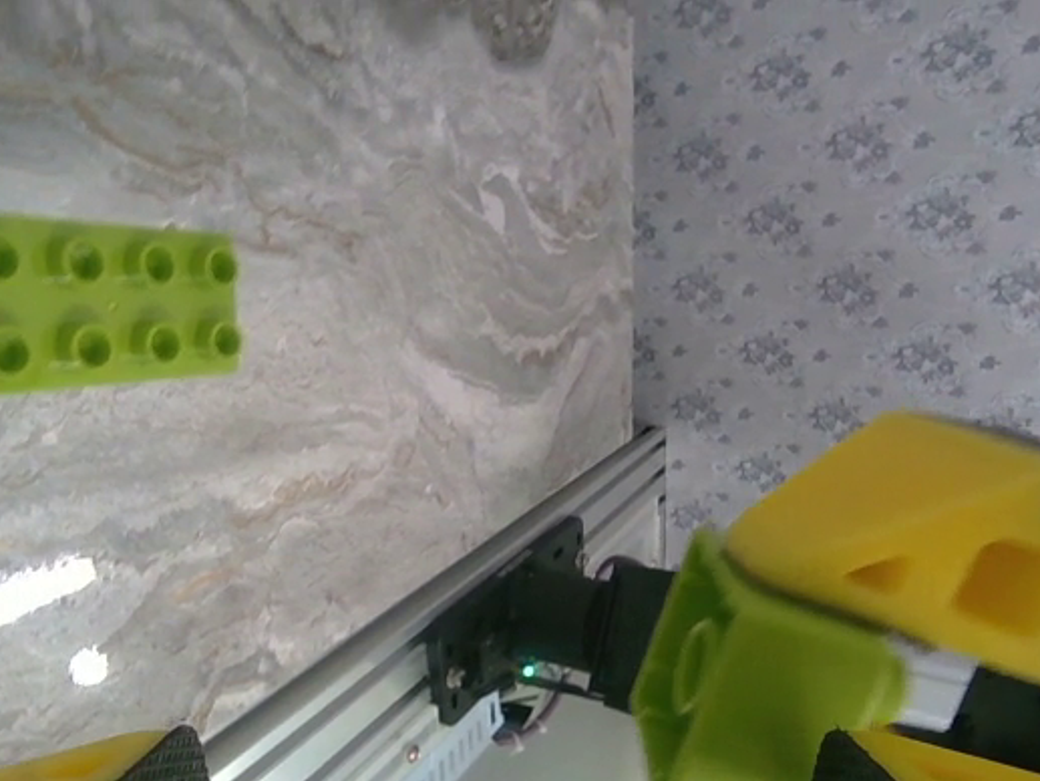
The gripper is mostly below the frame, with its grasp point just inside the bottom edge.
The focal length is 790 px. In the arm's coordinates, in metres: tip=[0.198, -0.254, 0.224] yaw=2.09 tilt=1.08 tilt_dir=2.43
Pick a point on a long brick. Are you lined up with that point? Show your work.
Long brick: pixel (69, 298)
Where the gripper would land if it went straight down: left of the image
Offset right in the image ~ 0.015 m
Offset up in the image ~ 0.061 m
Image right, in the arm's axes = (cos(yaw), sin(yaw)) = (cos(2.09), sin(2.09)) = (-0.496, 0.868)
Image up, in the arm's axes = (-sin(yaw), cos(yaw)) = (-0.868, -0.496)
Move = offset right * image right + offset up * image up = 0.015 * (-0.496, 0.868) + 0.061 * (-0.868, -0.496) = (-0.060, -0.017) m
Target = tip + move = (0.198, -0.254) + (-0.060, -0.017) = (0.138, -0.271) m
Length of the move = sqrt((-0.060)**2 + (-0.017)**2) = 0.062 m
Lined up (within 0.02 m)? 0.062 >= 0.02, so no
